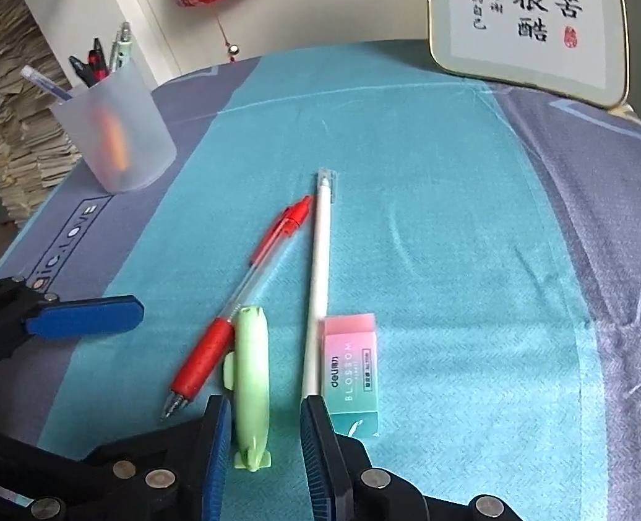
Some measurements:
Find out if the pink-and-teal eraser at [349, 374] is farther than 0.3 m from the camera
no
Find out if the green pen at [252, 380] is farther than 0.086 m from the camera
yes
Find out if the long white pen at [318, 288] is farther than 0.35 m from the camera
no
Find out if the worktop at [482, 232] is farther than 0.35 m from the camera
no
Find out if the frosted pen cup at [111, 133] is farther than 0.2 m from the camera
yes
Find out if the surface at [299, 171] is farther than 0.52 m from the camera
no
